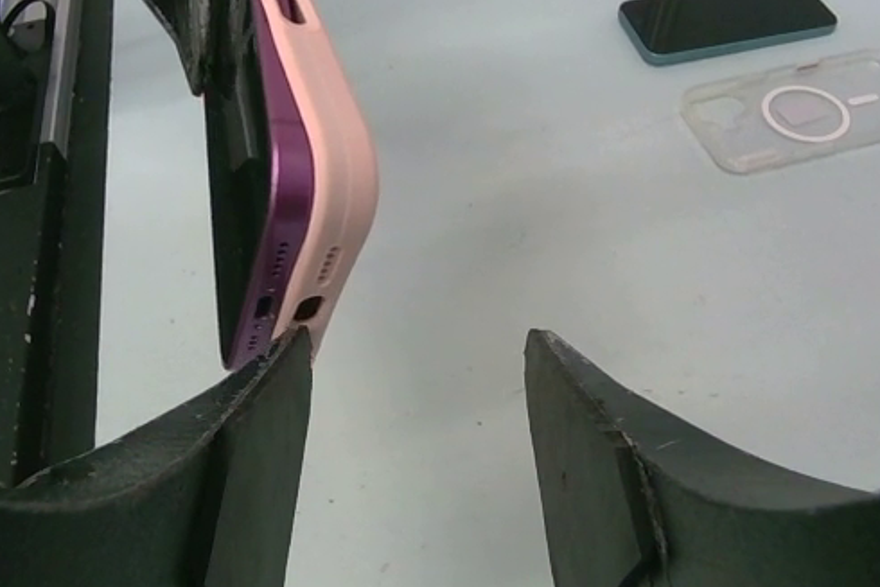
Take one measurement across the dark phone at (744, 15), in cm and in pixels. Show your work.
Physical size ≈ 14.9 cm
Edges: (629, 35), (821, 3)
Apparent size = sqrt((821 - 629)^2 + (35 - 3)^2) = 195 px
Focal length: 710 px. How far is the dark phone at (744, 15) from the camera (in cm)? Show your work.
Depth = focal length * physical size / apparent size = 710 * 14.9 / 195 = 54.3 cm
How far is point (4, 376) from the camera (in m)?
0.392
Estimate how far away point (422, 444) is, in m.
0.348
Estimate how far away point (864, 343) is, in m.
0.358
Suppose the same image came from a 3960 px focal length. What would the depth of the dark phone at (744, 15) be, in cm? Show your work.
Depth = focal length * physical size / apparent size = 3960 * 14.9 / 195 = 302.6 cm
